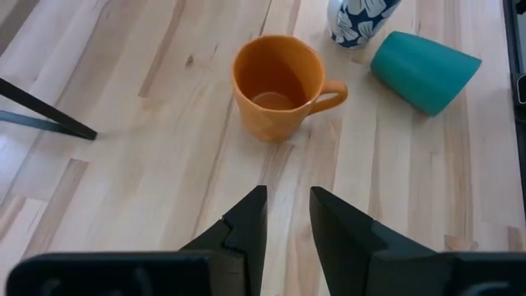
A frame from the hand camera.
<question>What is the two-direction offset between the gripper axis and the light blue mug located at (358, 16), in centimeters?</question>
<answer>right: 10.1 / up: 9.8</answer>
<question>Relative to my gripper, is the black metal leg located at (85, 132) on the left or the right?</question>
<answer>left</answer>
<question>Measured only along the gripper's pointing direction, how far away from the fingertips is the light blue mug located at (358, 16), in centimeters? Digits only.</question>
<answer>25.8</answer>
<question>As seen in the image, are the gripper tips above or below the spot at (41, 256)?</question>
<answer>above</answer>
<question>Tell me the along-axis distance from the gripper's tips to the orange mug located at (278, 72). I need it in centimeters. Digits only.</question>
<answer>22.2</answer>
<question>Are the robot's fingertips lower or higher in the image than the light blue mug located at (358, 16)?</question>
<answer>lower</answer>
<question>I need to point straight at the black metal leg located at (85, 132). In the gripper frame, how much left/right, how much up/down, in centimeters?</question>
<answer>left: 21.4 / down: 2.8</answer>
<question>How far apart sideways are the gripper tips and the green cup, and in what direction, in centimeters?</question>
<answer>right: 16.8</answer>
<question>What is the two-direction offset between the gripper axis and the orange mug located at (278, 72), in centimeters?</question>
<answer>right: 0.4 / up: 3.5</answer>
